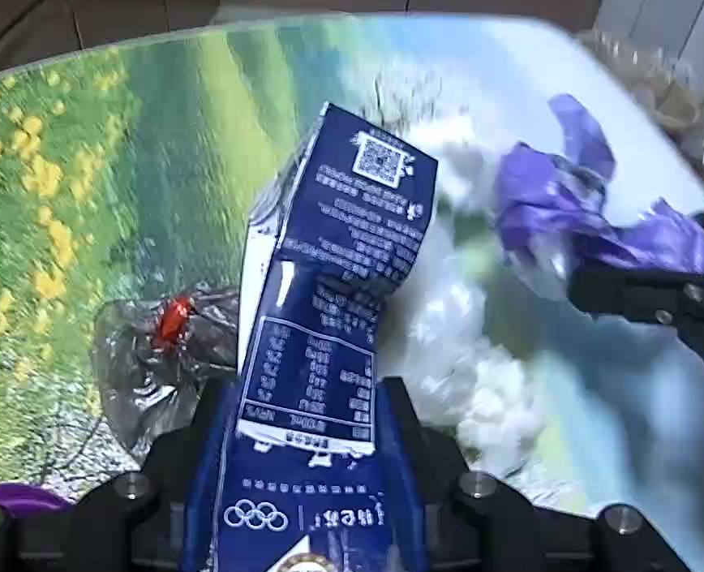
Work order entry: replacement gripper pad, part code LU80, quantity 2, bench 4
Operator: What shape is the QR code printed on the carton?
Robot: The QR code is square.
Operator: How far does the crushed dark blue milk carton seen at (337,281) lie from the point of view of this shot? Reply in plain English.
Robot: It's 0.124 meters away.
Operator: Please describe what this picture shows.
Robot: A black gripper holds a crumpled dark blue carton over a table with a colourful landscape print, with crumpled clear, white and purple plastic lying around and another black gripper at the right.
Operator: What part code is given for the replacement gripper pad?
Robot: The part code is LU80.
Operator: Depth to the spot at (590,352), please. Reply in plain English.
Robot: It's about 0.200 meters away.
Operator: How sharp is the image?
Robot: The image is rather soft and grainy, so the small print on the carton is hard to read.
